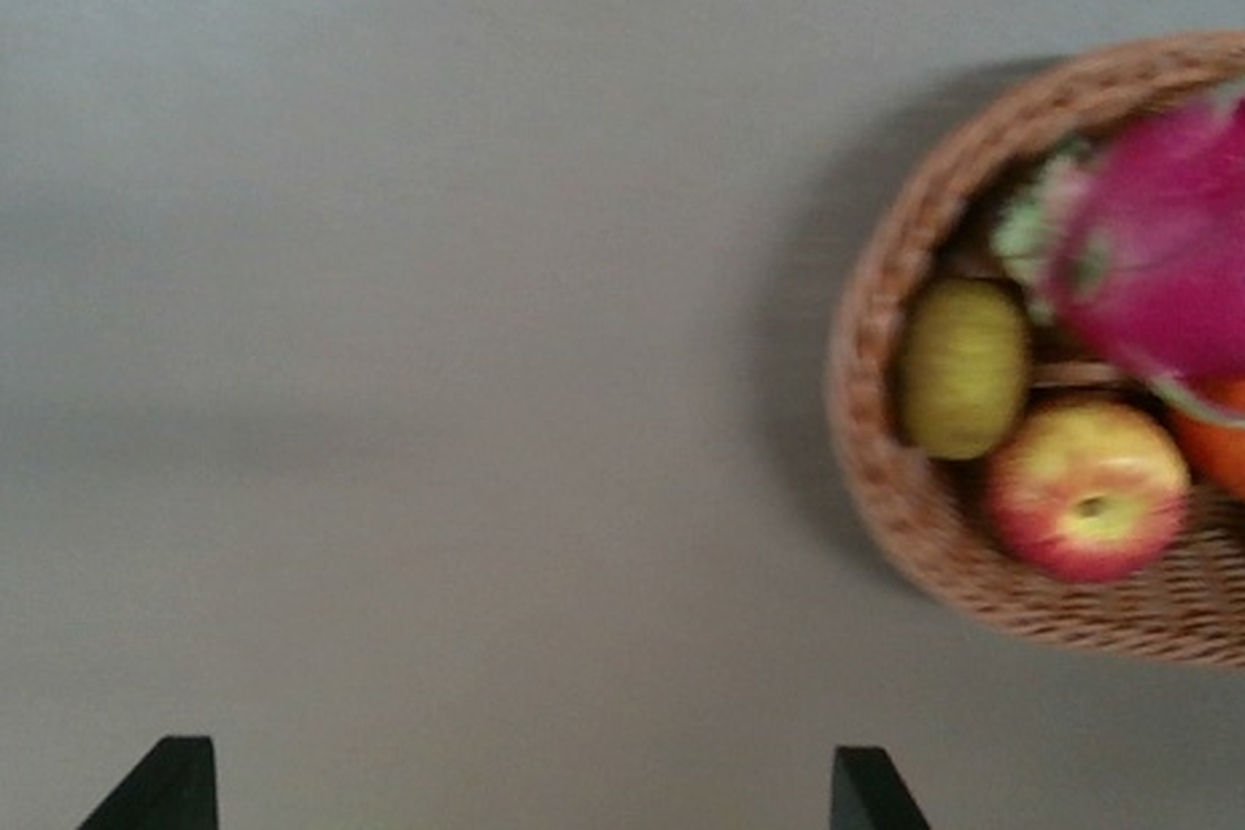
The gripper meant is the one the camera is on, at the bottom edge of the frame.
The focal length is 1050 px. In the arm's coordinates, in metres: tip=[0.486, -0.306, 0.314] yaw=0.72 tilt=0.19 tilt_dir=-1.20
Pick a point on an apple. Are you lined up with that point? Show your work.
Apple: pixel (1087, 486)
Spot straight below the gripper: (613, 361)
Error right in the image ≈ 0.181 m
Error up in the image ≈ -0.031 m
Image right, in the arm's axes = (cos(yaw), sin(yaw)) = (cos(0.72), sin(0.72)) = (0.752, 0.659)
Image up, in the arm's axes = (-sin(yaw), cos(yaw)) = (-0.659, 0.752)
Move = error right × image right + error up × image up = 0.181 × (0.752, 0.659) + (-0.031) × (-0.659, 0.752) = (0.157, 0.096) m
New position = tip + move = (0.486, -0.306) + (0.157, 0.096) = (0.643, -0.210) m
Length of the move = √(0.157² + 0.096²) = 0.184 m
Lined up (within 0.02 m)? 0.184 ≥ 0.02, so no
